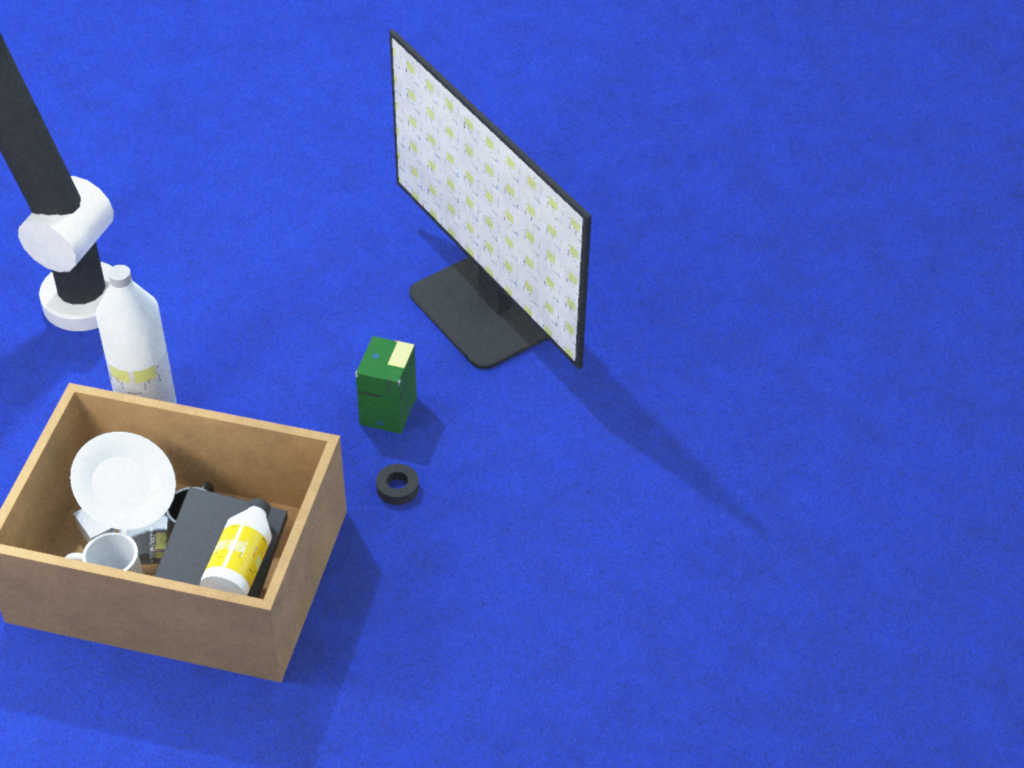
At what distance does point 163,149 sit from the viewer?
3.173m

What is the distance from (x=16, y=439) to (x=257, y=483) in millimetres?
394

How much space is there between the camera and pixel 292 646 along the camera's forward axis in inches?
97.58

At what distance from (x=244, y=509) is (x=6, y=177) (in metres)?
0.955

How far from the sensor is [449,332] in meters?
2.876

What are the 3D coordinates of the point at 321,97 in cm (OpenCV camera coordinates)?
(-34.2, -51.4, 327.2)

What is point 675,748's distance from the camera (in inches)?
94.25

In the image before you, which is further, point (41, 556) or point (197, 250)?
point (197, 250)

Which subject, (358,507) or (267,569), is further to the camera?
(358,507)

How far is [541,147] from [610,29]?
36.2cm

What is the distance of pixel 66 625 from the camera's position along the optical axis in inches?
97.61

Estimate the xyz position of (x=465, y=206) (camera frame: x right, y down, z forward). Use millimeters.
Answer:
(-71, -273, 2803)

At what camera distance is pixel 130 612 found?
7.920 ft

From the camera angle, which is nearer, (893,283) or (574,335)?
(574,335)

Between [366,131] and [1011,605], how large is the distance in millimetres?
1384

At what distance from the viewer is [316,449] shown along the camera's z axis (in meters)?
2.535

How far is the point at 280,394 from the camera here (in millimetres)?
2798
